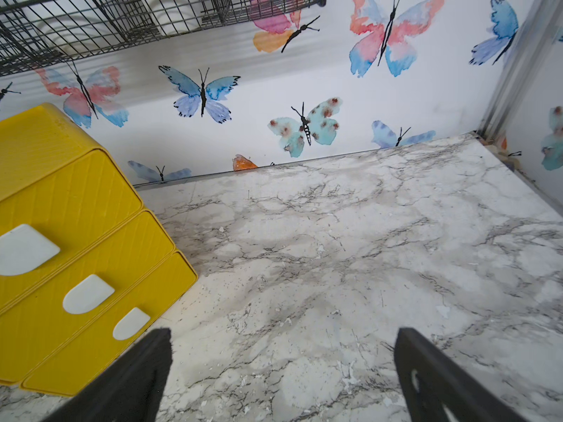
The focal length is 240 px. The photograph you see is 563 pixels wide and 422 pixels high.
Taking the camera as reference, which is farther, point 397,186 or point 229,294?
point 397,186

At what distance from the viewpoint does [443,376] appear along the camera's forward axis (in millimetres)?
71

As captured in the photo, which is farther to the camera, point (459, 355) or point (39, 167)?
point (459, 355)

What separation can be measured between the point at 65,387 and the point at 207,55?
1.567 feet

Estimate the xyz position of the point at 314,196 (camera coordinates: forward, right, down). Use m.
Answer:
(0.442, 0.060, -0.025)

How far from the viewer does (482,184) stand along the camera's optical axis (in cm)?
40.4

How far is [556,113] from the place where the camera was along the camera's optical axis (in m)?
0.396

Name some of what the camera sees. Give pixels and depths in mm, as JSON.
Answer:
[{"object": "drawer fronts", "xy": [39, 248], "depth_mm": 185}]

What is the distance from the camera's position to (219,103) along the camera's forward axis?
0.459 metres

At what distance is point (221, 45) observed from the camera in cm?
40.1

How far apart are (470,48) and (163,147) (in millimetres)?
611

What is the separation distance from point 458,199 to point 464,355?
0.229 metres

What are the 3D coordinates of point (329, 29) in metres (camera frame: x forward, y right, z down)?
(0.391, 0.078, -0.281)

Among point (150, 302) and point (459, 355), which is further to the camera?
point (150, 302)

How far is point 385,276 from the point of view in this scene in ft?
1.070

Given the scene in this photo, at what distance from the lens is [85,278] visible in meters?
0.231

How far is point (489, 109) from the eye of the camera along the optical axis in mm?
480

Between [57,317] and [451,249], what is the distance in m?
0.471
